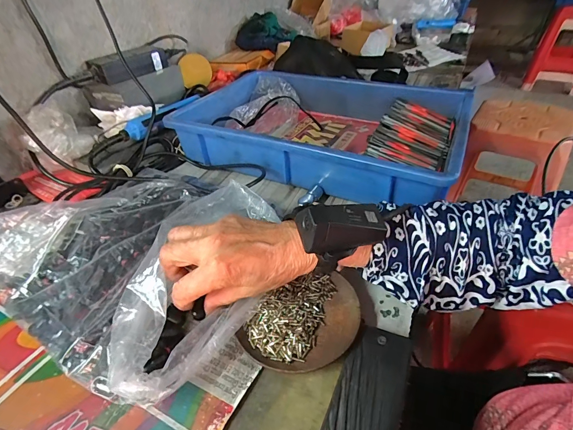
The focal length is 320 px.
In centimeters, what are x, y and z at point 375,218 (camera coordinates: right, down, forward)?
(7.2, 0.3, 25.9)

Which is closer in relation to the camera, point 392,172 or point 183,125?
point 392,172

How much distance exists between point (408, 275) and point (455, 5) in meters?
1.675

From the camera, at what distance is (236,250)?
26.1 cm

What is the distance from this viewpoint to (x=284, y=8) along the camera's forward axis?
1.080 metres

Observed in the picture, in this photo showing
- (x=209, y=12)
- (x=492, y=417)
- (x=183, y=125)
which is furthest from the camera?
(x=209, y=12)

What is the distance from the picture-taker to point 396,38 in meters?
1.200

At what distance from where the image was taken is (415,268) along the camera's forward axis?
0.953 feet

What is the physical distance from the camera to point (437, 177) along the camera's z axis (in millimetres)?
352

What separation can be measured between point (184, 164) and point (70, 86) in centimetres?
24.8

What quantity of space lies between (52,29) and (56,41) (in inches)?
0.70

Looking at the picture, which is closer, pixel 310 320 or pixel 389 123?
pixel 310 320

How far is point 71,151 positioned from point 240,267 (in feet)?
1.372

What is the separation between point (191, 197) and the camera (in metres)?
0.422

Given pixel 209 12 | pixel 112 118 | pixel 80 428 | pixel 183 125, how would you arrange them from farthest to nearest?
pixel 209 12 → pixel 112 118 → pixel 183 125 → pixel 80 428

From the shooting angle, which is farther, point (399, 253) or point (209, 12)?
point (209, 12)

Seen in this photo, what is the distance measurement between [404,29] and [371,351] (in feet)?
4.196

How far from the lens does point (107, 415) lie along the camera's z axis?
0.259m

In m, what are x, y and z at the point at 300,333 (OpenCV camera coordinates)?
(0.013, 0.105, 0.286)

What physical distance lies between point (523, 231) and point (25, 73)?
2.296ft

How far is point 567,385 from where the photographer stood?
35.0 centimetres

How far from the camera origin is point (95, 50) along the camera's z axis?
1.976 feet

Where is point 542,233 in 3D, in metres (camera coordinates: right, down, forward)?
(0.208, 0.016, 0.256)
